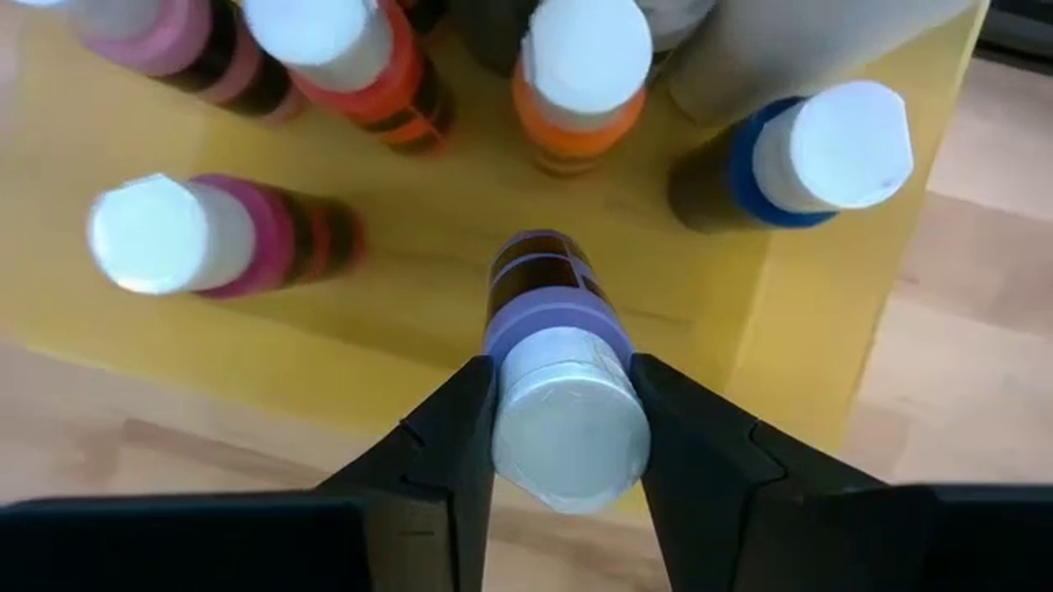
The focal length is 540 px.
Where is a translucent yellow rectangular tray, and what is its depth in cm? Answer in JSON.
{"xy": [751, 306], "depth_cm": 21.3}
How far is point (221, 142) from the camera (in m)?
0.216
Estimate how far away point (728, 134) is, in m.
0.148
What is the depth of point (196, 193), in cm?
12.1
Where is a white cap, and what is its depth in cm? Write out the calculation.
Pixel: (170, 227)
Edges: (171, 180), (171, 291)
Size in pixels = 291 − 180 = 111 px
Real size ≈ 2.5 cm
Depth = focal length × real size ÷ size in pixels = 540 × 2.5 ÷ 111 = 12.2 cm
